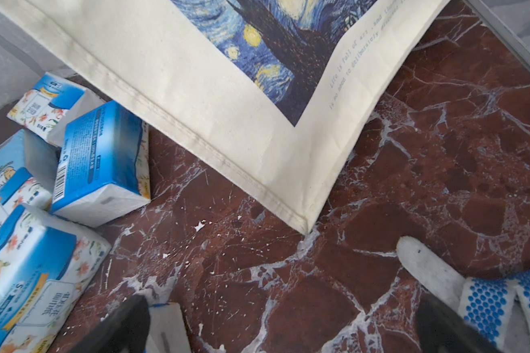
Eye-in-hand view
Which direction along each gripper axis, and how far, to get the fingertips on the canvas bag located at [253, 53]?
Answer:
left by 2.3 cm; up by 5.8 cm; forward by 15.2 cm
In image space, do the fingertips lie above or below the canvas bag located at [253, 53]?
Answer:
below
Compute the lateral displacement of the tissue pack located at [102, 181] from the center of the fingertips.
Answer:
left by 20.6 cm
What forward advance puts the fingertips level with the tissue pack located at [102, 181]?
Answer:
about 20.0 cm
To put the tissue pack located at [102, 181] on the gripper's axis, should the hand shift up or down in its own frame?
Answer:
down
